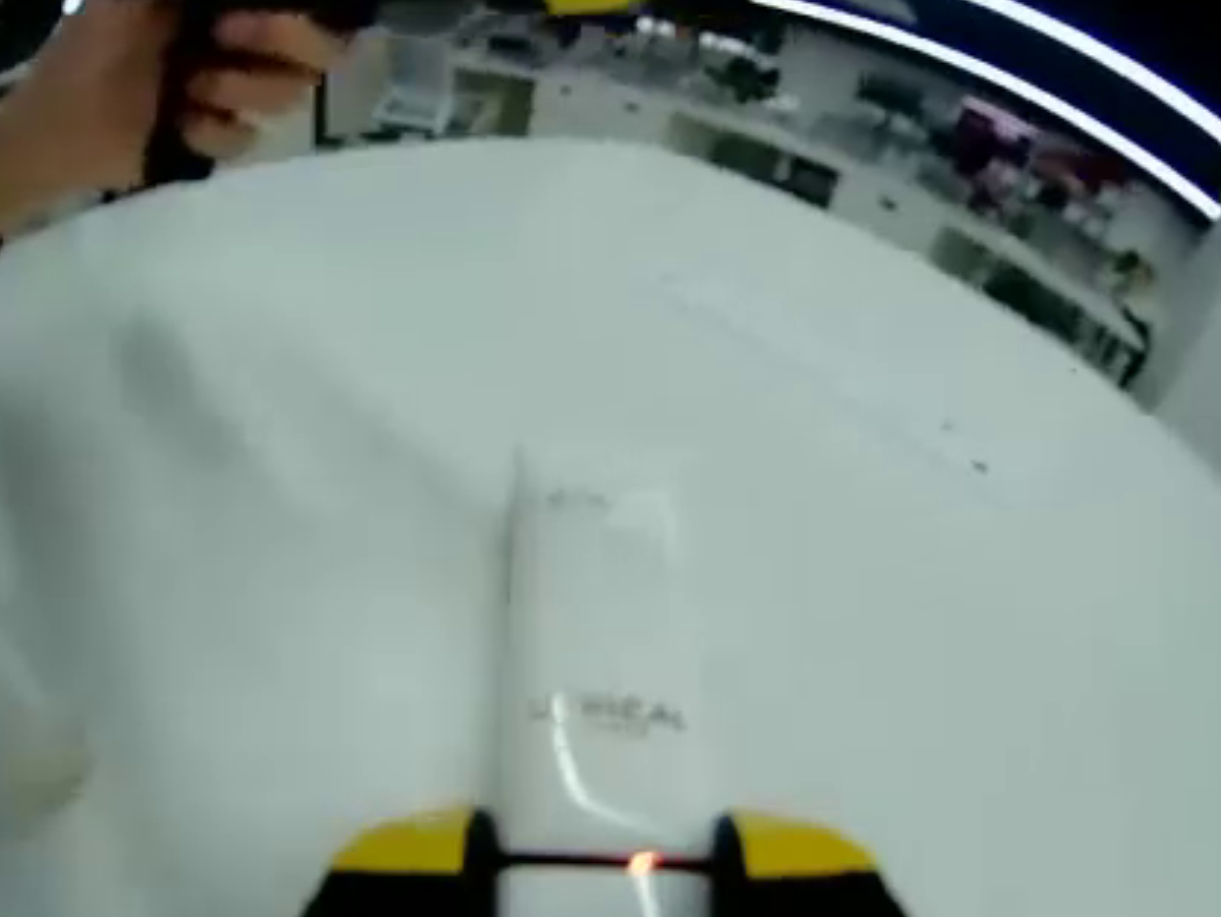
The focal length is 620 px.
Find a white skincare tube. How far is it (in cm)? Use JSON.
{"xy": [600, 806], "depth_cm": 10.1}
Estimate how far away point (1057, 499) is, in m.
0.287
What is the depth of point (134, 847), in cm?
9.6
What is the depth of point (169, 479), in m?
0.172
